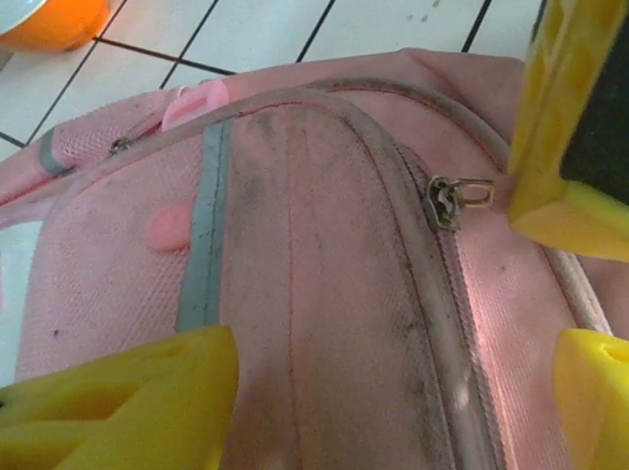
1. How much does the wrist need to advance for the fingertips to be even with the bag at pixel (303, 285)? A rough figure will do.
approx. 19 mm
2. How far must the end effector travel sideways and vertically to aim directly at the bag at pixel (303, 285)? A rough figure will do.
20 mm left / 1 mm up
